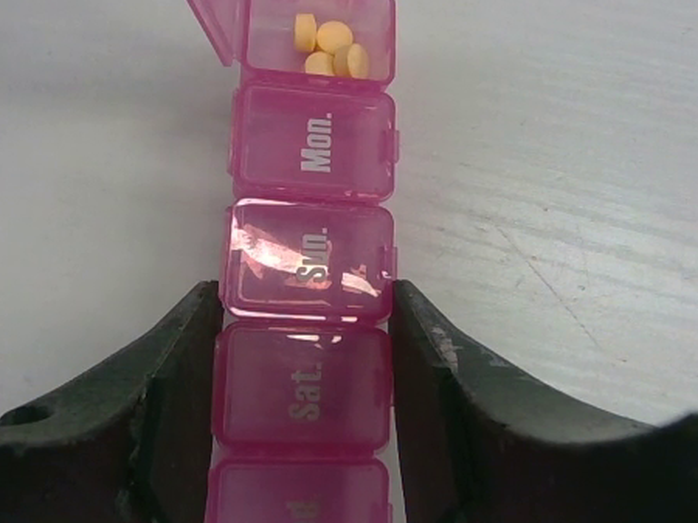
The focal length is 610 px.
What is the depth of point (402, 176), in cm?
16.2
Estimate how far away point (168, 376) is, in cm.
8.9
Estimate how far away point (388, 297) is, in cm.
13.5
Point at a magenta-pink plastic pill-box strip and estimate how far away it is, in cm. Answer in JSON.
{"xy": [297, 511], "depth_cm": 12.5}
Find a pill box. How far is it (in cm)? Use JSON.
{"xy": [307, 263], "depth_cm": 13.4}
